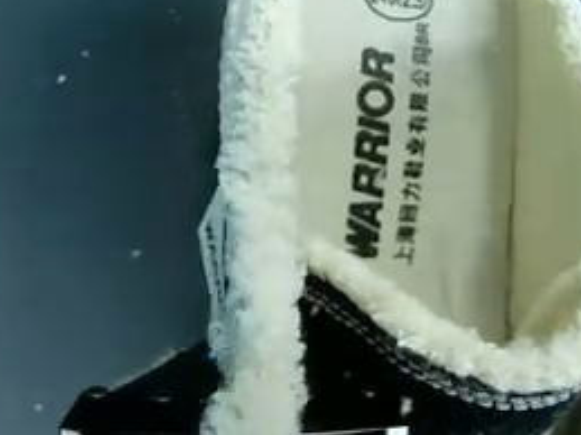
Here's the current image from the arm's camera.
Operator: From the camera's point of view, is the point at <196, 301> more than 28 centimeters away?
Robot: no
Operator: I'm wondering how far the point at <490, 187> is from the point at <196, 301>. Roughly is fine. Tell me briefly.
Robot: It comes to 9 centimeters.
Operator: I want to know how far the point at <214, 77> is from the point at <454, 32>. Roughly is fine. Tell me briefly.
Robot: About 7 centimeters.
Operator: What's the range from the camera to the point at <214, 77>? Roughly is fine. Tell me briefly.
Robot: Looks like 13 centimeters.
